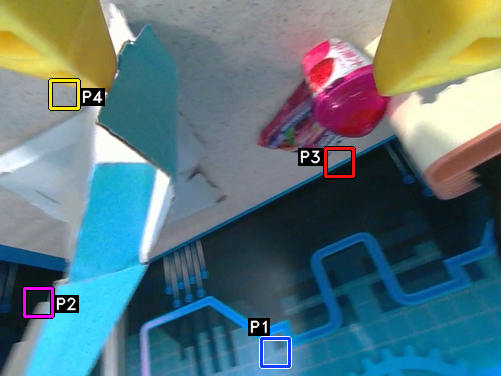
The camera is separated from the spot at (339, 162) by 25.2 inches.
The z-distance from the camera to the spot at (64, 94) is 14.4 inches.
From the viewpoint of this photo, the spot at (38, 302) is 26.2 inches away.
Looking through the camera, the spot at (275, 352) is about 23.3 inches away.
